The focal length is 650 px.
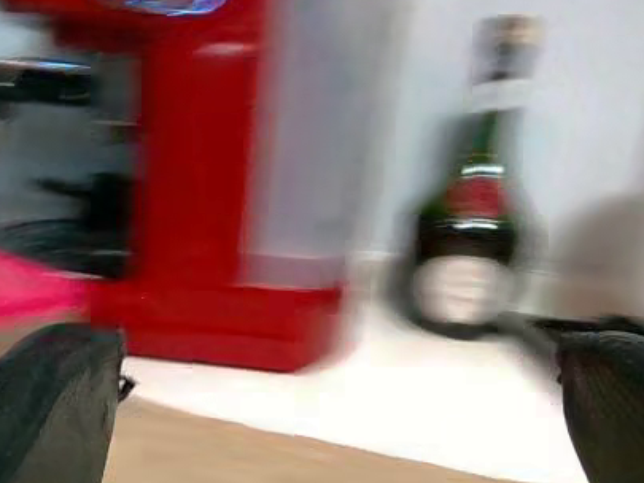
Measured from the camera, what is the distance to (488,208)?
0.490 meters

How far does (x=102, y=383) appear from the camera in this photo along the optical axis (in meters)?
0.085

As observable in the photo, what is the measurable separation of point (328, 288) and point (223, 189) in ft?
0.286

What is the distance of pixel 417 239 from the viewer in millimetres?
512

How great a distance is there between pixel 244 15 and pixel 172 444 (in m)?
0.221

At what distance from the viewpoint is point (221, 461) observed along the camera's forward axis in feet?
0.882

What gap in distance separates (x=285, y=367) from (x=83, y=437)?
315mm

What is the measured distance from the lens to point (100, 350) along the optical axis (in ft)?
0.275

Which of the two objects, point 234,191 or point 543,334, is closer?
point 234,191

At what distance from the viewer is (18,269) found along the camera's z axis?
0.277 metres

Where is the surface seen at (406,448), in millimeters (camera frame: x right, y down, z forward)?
(42, 103, 314)

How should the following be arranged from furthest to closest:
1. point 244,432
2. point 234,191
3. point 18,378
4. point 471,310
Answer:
point 471,310, point 234,191, point 244,432, point 18,378

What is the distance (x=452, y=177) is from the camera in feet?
1.652

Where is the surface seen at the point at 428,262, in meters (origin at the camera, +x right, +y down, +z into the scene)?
(0.082, 0.017, 0.502)

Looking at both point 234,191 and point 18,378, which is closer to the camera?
point 18,378

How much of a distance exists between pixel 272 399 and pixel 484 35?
375 millimetres

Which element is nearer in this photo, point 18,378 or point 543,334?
point 18,378

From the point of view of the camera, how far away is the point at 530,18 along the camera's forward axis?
562 millimetres

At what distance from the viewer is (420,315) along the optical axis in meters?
0.519

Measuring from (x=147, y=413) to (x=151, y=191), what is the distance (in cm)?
12.7

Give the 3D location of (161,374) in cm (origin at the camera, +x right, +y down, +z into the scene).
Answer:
(-9.3, 7.7, 36.2)

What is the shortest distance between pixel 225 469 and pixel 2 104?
0.262 meters

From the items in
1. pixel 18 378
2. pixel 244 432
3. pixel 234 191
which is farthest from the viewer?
pixel 234 191
